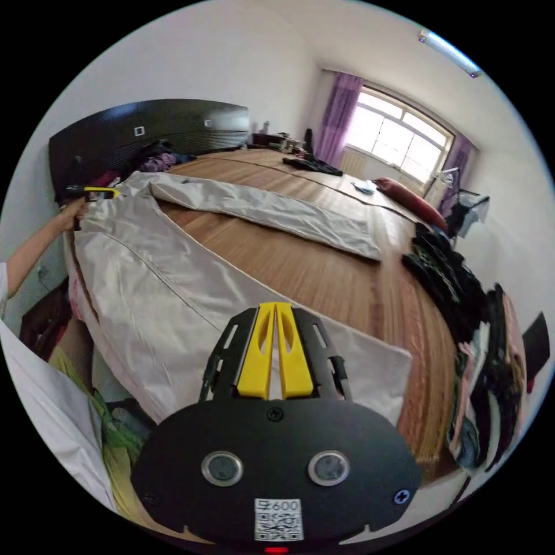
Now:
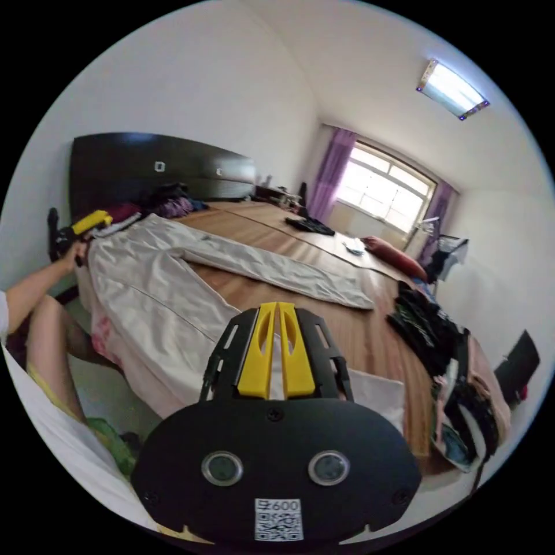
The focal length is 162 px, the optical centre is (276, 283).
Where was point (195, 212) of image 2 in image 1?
[180, 164]
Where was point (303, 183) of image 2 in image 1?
[308, 129]
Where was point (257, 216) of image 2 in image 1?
[250, 159]
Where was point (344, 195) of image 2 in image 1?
[354, 141]
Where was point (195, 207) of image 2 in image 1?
[180, 160]
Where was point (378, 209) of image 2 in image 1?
[393, 157]
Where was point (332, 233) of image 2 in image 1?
[340, 174]
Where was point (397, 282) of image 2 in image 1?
[414, 224]
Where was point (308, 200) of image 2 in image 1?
[315, 146]
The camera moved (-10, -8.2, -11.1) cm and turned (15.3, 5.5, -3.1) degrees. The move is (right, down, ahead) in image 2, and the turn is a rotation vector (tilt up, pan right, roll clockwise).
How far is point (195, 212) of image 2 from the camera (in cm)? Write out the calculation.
Same point in image 1: (180, 164)
Lens distortion: too large to triangulate
Depth ≈ 103.6 cm
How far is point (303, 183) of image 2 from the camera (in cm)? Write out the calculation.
Same point in image 1: (308, 129)
Lens distortion: too large to triangulate
Depth ≈ 385.2 cm
